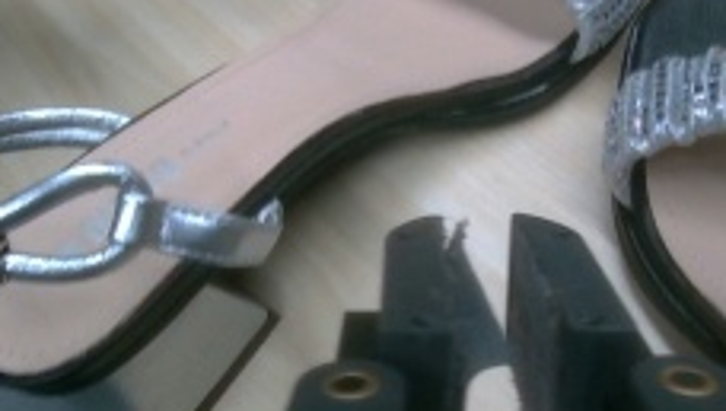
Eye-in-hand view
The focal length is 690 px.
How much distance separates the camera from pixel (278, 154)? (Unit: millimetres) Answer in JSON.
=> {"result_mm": 187}
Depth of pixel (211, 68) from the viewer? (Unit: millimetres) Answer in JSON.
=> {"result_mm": 259}
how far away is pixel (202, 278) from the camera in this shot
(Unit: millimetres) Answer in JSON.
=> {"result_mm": 171}
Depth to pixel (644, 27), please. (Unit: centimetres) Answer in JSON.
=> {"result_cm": 19.8}
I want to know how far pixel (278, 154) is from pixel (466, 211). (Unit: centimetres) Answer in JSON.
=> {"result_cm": 5.7}
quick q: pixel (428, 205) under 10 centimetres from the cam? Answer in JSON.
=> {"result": false}
